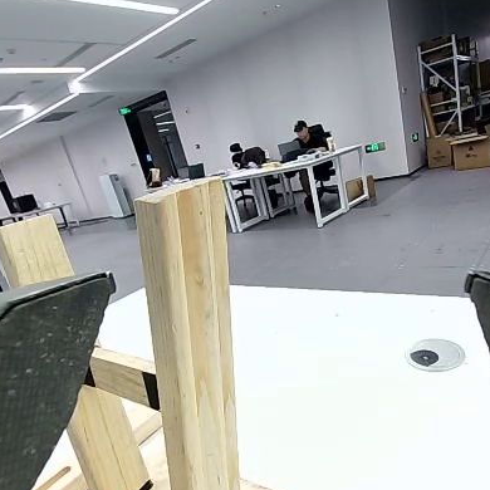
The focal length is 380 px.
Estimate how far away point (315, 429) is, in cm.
34.2
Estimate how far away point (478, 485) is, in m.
0.26
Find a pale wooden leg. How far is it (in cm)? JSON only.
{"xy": [185, 248], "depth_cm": 15.7}
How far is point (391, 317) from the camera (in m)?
0.49
